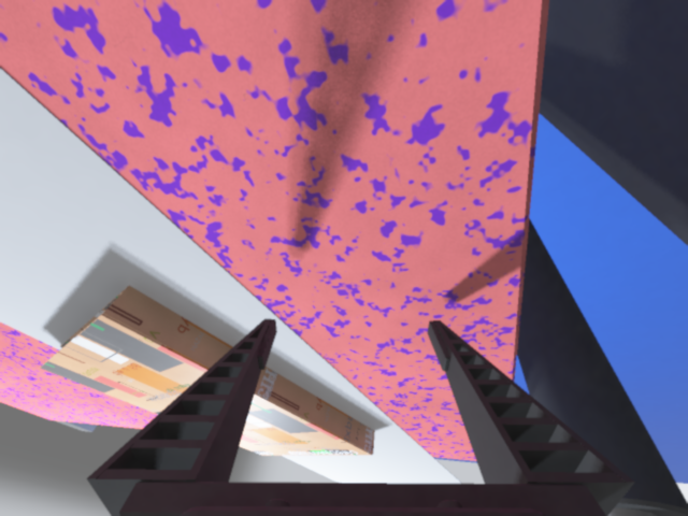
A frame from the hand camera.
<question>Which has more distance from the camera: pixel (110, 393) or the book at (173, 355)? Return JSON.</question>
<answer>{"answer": "pixel (110, 393)"}</answer>
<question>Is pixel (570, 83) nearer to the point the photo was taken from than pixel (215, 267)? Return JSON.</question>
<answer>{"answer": false}</answer>
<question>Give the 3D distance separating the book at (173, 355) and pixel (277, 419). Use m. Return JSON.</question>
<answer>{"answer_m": 0.103}</answer>
